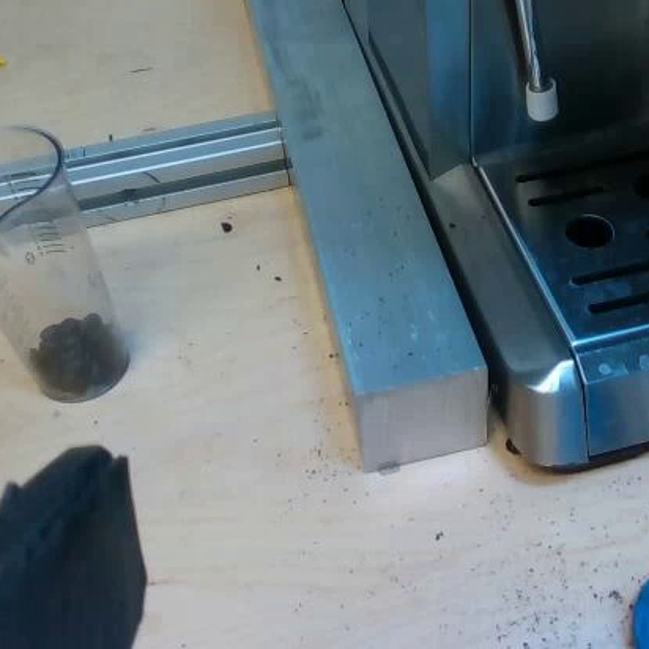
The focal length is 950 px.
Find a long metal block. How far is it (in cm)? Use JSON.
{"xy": [364, 255], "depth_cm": 39.2}
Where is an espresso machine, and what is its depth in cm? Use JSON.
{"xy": [648, 114], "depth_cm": 43.1}
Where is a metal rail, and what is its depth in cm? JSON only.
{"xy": [159, 164], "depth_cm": 47.8}
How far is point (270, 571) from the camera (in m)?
0.355
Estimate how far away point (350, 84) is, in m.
0.475
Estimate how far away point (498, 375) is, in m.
0.356
